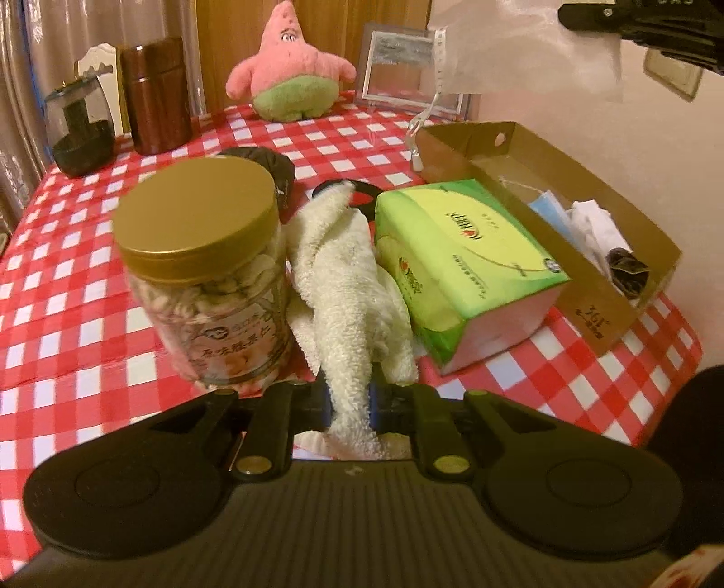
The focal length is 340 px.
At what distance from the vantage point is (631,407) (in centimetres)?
21.4

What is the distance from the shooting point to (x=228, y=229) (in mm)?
142

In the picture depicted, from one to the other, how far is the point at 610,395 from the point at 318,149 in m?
0.478

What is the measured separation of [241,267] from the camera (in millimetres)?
159

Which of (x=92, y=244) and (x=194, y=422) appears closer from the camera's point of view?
(x=194, y=422)

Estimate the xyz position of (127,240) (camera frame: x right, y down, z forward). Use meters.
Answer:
(-0.107, -0.022, 0.133)

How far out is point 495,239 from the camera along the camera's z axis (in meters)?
0.218

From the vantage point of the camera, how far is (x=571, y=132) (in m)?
0.408

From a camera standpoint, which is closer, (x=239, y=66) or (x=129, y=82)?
(x=129, y=82)

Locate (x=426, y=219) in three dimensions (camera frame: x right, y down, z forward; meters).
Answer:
(0.051, -0.047, 0.231)

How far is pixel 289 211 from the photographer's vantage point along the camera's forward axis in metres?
0.365

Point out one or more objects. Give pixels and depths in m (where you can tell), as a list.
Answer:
- gold-lidded jar (203,271): 0.143 m
- glass pot (76,131)
- blue mask (549,212)
- green tissue pack (457,267): 0.201 m
- cream towel (348,281)
- pink star plush (287,68): 0.459 m

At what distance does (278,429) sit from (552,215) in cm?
40.5

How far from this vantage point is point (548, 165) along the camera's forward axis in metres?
0.440

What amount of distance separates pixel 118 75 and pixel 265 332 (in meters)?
1.058

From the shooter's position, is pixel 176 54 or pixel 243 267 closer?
pixel 243 267

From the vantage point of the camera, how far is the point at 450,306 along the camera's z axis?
196mm

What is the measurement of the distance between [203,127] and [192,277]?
521mm
